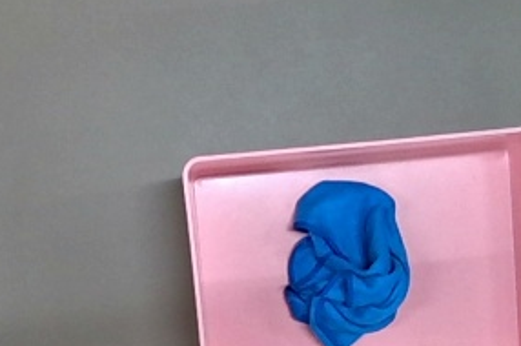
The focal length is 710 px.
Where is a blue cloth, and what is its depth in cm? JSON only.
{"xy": [347, 288], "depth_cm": 62.2}
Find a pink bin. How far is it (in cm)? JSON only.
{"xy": [485, 343], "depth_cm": 67.2}
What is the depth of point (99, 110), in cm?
64.1
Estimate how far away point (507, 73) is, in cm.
64.8
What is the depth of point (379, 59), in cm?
64.3
